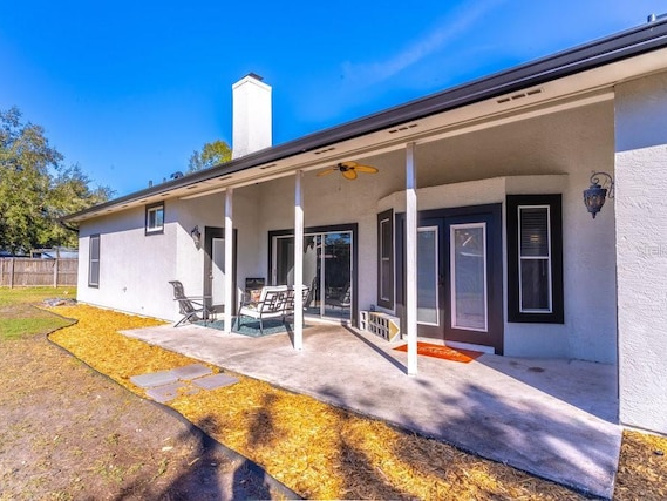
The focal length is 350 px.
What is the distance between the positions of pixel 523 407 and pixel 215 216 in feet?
25.4

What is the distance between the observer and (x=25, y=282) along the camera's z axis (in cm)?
1782

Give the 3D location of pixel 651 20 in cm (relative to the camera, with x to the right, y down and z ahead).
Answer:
(232, -168, 258)

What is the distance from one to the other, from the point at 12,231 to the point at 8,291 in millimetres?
6925

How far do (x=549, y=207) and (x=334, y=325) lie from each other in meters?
4.87

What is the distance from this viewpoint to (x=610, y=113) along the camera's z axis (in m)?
5.06

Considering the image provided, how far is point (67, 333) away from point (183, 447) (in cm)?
633

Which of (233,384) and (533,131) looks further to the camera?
(533,131)

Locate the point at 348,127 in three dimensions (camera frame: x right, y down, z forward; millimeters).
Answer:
(185, -1501, 4301)

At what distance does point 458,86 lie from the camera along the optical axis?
3.39 m

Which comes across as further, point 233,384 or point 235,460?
point 233,384

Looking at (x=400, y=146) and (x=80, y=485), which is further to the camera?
(x=400, y=146)

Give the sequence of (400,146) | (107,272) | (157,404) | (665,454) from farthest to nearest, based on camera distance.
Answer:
(107,272) > (400,146) > (157,404) > (665,454)

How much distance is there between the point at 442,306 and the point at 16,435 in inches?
220

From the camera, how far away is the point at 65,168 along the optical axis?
81.4ft

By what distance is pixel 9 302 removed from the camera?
1227cm

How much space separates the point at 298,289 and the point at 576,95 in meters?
4.32

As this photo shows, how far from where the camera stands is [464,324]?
589 cm

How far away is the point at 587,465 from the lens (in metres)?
2.45

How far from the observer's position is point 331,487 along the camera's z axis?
7.64 ft

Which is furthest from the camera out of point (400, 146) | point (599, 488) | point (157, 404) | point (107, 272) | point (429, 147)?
point (107, 272)

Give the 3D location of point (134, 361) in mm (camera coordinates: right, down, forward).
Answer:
(-3070, 1714, 5433)

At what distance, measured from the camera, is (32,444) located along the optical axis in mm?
2986
